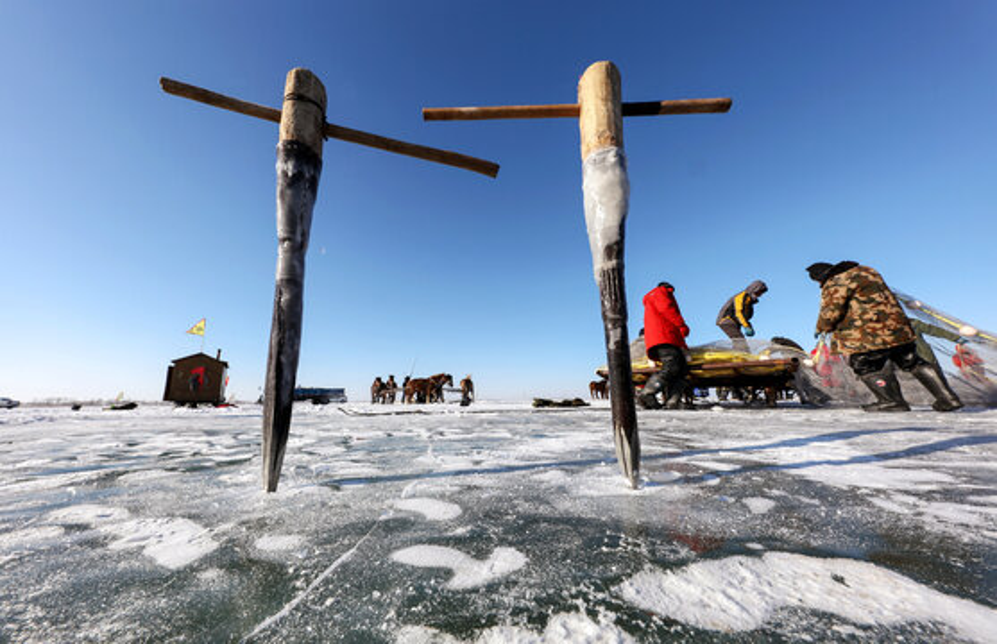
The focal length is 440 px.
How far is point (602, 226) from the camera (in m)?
1.02
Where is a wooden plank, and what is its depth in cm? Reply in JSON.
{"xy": [573, 110], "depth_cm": 123.2}
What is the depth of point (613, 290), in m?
1.00
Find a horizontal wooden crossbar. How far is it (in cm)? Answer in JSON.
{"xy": [332, 127], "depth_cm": 126.8}
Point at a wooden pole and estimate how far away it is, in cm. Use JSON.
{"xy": [611, 244], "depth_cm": 101.1}
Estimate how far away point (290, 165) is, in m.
1.09
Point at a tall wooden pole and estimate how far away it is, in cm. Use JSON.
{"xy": [292, 254], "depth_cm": 104.2}
